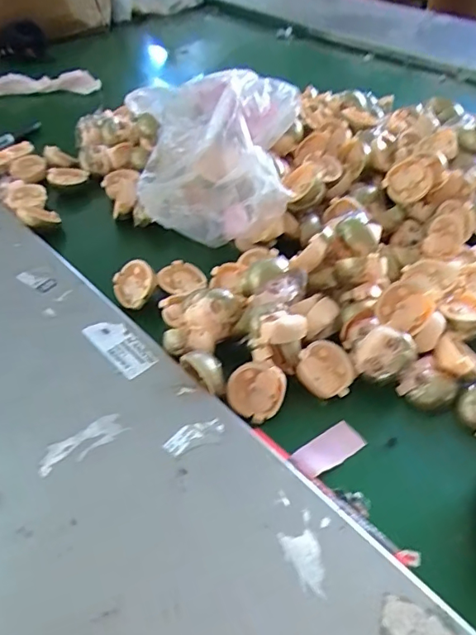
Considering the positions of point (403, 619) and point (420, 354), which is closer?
point (403, 619)

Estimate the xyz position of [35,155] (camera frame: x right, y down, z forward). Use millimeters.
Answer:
(-276, -221, 686)

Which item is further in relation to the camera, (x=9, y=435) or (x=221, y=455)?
(x=9, y=435)

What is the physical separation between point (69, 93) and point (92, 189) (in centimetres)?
34.0

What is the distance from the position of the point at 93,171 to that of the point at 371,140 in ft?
1.211

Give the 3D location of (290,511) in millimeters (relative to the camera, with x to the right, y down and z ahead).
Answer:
(36, 132, 342)

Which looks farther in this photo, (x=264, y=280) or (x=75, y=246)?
(x=75, y=246)

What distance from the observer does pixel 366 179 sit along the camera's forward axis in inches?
23.99

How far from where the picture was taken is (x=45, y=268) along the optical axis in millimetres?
520

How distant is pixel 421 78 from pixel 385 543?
86.5 centimetres

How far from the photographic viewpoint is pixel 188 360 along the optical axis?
0.432 metres

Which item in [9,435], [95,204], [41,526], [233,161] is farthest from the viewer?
[95,204]

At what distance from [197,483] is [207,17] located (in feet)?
4.040

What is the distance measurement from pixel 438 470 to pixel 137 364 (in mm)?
262

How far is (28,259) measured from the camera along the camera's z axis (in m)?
0.527

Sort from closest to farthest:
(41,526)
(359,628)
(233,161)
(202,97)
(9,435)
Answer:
1. (359,628)
2. (41,526)
3. (9,435)
4. (233,161)
5. (202,97)

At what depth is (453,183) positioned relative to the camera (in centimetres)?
56.3

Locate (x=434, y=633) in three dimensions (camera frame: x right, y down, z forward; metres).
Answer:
(0.115, 0.185, 0.294)

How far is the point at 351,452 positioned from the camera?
0.404 m

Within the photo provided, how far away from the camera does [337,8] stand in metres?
1.121

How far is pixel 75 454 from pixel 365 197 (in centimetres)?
40.9

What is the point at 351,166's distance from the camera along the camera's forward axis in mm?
601

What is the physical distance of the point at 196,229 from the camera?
54.3cm
